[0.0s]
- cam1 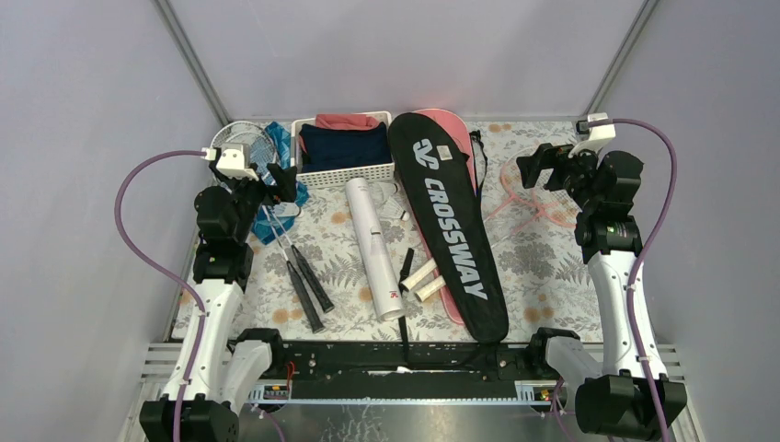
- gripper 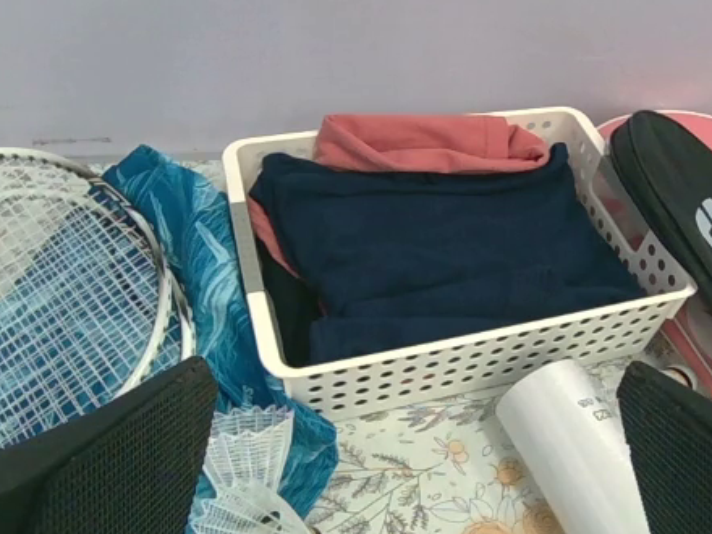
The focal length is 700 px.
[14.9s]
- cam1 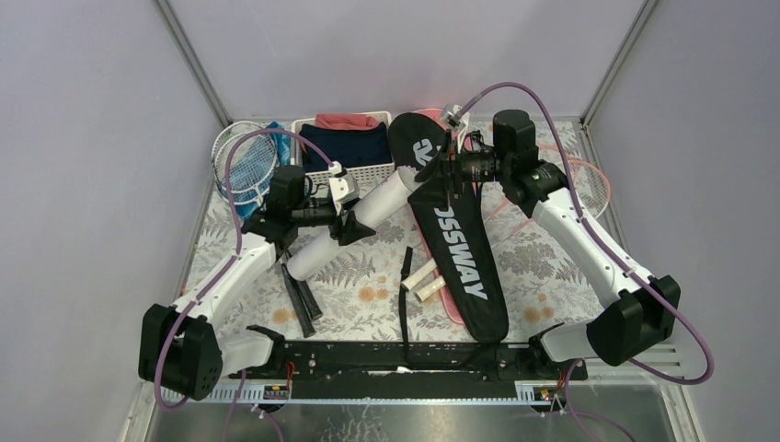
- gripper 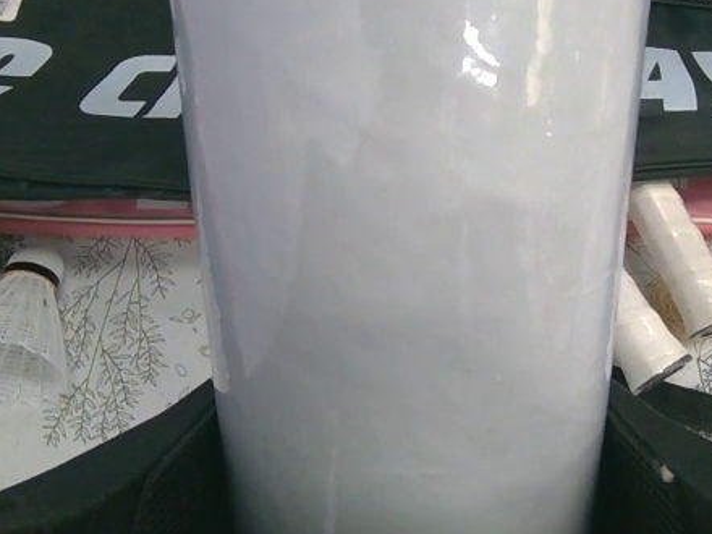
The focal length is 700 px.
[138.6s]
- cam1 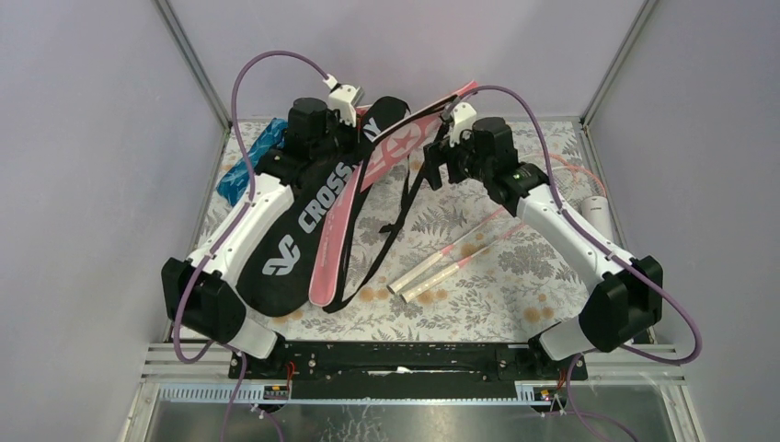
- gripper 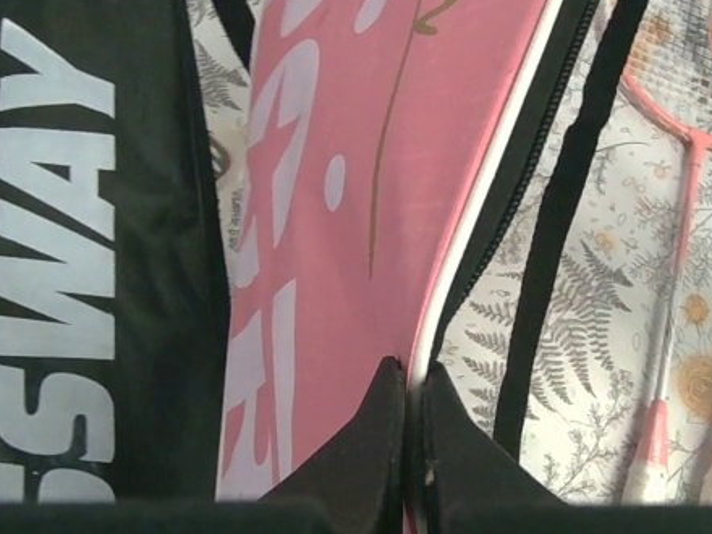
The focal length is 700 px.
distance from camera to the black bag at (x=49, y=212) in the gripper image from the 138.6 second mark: 0.326 meters
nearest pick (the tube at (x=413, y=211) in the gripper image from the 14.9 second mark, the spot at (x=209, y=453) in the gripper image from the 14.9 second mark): the tube at (x=413, y=211) in the gripper image from the 14.9 second mark
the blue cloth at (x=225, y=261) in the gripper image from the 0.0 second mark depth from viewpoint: 0.447 meters
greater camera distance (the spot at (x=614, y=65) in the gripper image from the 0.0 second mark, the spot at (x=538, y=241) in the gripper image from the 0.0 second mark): the spot at (x=614, y=65) in the gripper image from the 0.0 second mark
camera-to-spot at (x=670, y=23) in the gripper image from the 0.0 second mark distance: 0.592 meters
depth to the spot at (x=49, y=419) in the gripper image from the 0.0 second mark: 0.418 meters
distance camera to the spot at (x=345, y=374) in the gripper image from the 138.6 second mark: 0.176 meters
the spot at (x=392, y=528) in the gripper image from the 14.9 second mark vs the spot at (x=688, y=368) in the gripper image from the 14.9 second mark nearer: the spot at (x=392, y=528) in the gripper image from the 14.9 second mark
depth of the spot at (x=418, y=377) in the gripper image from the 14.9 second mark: 0.083 meters
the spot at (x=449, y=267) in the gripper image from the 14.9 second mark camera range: 0.080 meters
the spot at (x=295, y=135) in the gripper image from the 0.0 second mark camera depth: 0.529 meters
